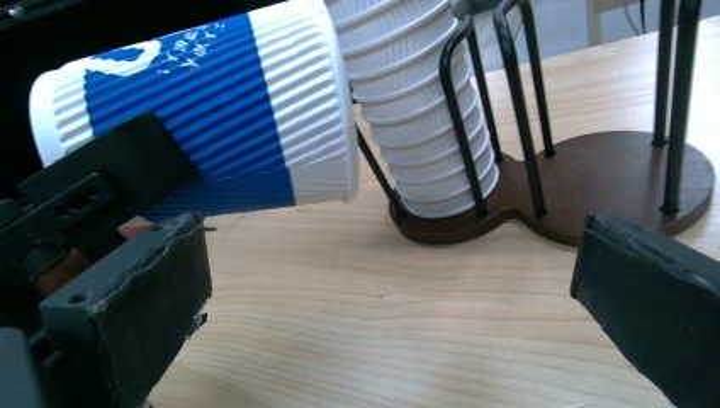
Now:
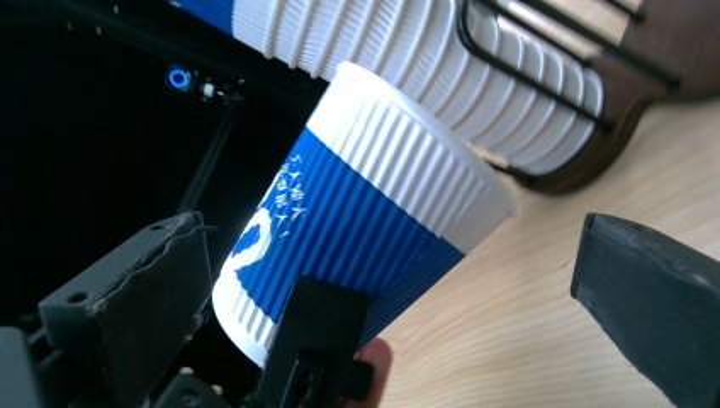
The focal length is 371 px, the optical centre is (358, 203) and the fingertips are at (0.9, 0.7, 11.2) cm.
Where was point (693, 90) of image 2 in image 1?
[548, 225]
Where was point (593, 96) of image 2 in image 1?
[489, 182]
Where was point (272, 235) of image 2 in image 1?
[150, 65]
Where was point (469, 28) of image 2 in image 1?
[453, 54]
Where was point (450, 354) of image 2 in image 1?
[234, 316]
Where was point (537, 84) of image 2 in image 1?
[465, 141]
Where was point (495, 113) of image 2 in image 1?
[418, 139]
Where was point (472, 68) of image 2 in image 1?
[431, 88]
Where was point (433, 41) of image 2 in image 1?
[419, 40]
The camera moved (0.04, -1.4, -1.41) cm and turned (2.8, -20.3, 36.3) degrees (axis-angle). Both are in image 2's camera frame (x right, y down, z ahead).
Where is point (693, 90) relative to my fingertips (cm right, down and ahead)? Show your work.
Match in image 1: (548, 225)
Lens distortion: small
With the camera's turn undone = (548, 225) rotated by (-2.8, 20.3, -36.3) degrees = (721, 51)
Shift in y = 51 - 90 = -39 px
Pixels from centre = 51 - 203 = -152 px
Depth = (focal length * move down - pixels from centre * move ahead) / shift = (371 * (-1.4) - (-152) * (-1.41)) / (-39) = (-519.4 - 214.32) / (-39) = -733.72 / (-39) = 18.8 cm
Right of the camera: about 17.2 cm
Down from the camera: about -5.8 cm
Offset = (right, down, depth) - fingertips = (17.2, -5.8, 18.8) - (0.9, 0.7, 11.2) = (16.3, -6.5, 7.6) cm
Between the fingers? no
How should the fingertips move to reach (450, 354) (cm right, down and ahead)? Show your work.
Match in image 1: (234, 316)
Lens distortion: small
With the camera's turn undone = (234, 316) rotated by (-2.8, 20.3, -36.3) degrees = (456, 344)
Shift in y = 344 - 354 = -10 px
Pixels from centre = 344 - 203 = 141 px
Depth = (focal length * move down - pixels from centre * move ahead) / shift = (371 * (-1.4) - 141 * (-1.41)) / (-10) = (-519.4 - (-198.81)) / (-10) = -320.59 / (-10) = 32.1 cm
Right of the camera = (x - centre x) * depth / focal length = (450 - 358) * 32.1 / 371 = 8.0 cm
Down from the camera = (y - centre y) * depth / focal length = (354 - 203) * 32.1 / 371 = 13.1 cm
Offset = (right, down, depth) - fingertips = (8.0, 13.1, 32.1) - (0.9, 0.7, 11.2) = (7.1, 12.4, 20.9) cm
Between the fingers? no
